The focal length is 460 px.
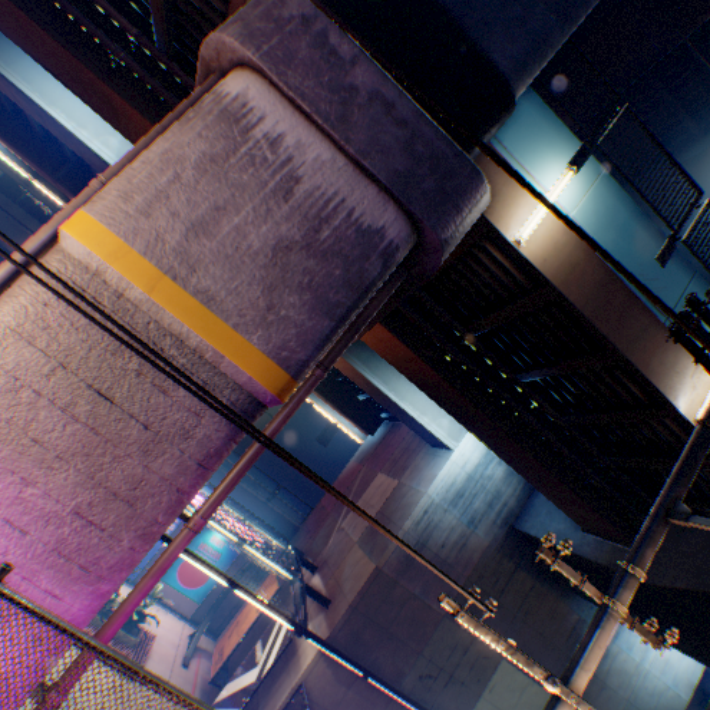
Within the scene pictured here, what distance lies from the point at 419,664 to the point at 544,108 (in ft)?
55.2

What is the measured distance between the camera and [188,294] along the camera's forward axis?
5813 mm

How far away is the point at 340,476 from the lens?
26991mm

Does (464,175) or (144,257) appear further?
(464,175)

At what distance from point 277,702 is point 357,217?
1554 cm

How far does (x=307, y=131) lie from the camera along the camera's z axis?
642 cm

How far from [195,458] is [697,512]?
12851 mm

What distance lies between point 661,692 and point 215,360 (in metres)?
23.2

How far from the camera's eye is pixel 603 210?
834 centimetres

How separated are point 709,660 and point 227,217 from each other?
1428 centimetres

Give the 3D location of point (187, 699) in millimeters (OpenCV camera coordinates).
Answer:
(-1384, 2876, 3786)

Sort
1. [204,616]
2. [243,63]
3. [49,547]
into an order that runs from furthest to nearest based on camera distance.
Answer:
[204,616] → [243,63] → [49,547]

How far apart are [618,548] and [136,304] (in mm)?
13324

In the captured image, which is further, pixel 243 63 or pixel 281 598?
pixel 281 598

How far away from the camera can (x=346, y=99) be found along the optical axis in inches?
257

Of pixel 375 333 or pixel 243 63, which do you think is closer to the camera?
pixel 243 63

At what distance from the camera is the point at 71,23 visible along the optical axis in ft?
33.0

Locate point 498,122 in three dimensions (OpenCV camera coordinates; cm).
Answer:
(230, -364, 731)

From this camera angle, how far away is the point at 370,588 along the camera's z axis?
15220 mm

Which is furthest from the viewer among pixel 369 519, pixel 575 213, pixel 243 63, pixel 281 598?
pixel 281 598

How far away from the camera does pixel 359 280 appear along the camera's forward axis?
251 inches

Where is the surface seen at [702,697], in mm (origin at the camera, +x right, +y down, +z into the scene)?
(16928, 16732, 20039)

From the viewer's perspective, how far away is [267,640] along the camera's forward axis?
16340 millimetres
